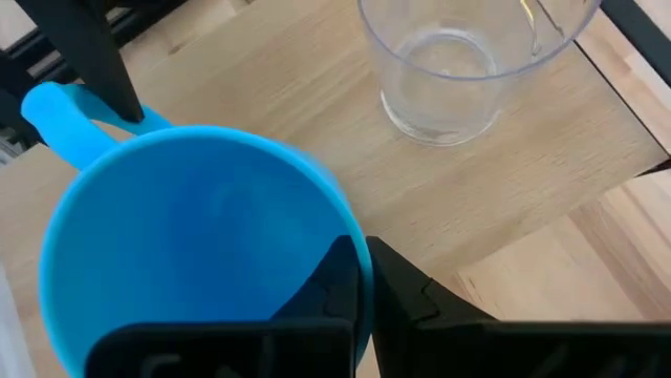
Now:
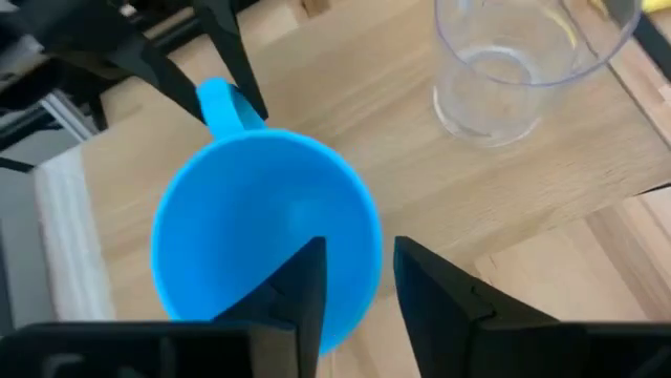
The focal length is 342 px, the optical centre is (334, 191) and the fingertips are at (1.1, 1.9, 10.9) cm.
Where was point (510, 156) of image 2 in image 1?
[474, 154]
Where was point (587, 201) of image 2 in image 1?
[563, 198]
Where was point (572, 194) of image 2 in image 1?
[547, 192]
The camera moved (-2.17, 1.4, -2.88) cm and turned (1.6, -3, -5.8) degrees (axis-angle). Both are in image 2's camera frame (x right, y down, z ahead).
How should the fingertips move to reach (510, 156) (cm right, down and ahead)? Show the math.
In image 1: (474, 154)
Lens distortion: small
Without the rotation = (474, 154) rotated by (-1.6, 3, 5.8) degrees = (498, 178)
Parallax in y = 178 - 156 = 22 px
Pixels from centre = 178 - 191 = -13 px
Depth = (focal length * move down - pixels from centre * move ahead) / parallax = (342 * 1.4 - (-13) * (-2.88)) / 22 = (478.8 - 37.44) / 22 = 441.36 / 22 = 20.1 cm
Right of the camera = (x - centre x) * depth / focal length = (510 - 334) * 20.1 / 342 = 10.3 cm
Down from the camera = (y - centre y) * depth / focal length = (156 - 191) * 20.1 / 342 = -2.1 cm
Offset = (right, down, depth) - fingertips = (10.3, -2.1, 20.1) - (1.1, 1.9, 10.9) = (9.2, -4.0, 9.2) cm
Between the fingers? no
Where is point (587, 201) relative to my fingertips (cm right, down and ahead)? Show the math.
In image 1: (563, 198)
Lens distortion: small
Without the rotation = (563, 198) rotated by (-1.6, 3, 5.8) degrees = (588, 233)
Parallax in y = 233 - 201 = 32 px
Pixels from centre = 233 - 191 = 42 px
Depth = (focal length * move down - pixels from centre * move ahead) / parallax = (342 * 1.4 - 42 * (-2.88)) / 32 = (478.8 - (-120.96)) / 32 = 599.76 / 32 = 18.7 cm
Right of the camera ≈ 14.0 cm
Down from the camera ≈ 0.5 cm
Offset = (right, down, depth) - fingertips = (14.0, 0.5, 18.7) - (1.1, 1.9, 10.9) = (12.9, -1.4, 7.8) cm
Between the fingers? no
